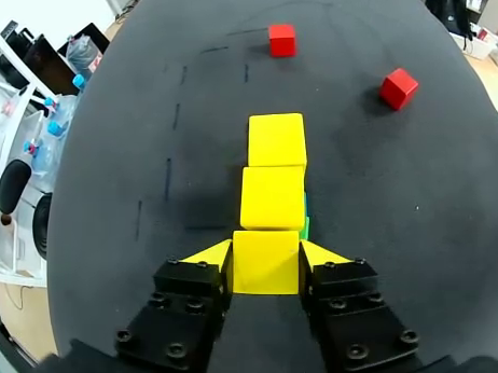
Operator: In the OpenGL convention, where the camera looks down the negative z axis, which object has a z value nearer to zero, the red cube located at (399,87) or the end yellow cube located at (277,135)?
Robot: the end yellow cube
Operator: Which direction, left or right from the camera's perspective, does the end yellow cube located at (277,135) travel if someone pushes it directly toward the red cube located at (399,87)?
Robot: right
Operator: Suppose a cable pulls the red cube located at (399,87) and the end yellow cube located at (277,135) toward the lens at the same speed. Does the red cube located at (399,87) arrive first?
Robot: no
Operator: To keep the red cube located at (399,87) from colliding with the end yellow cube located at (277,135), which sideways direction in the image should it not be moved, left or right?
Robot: left
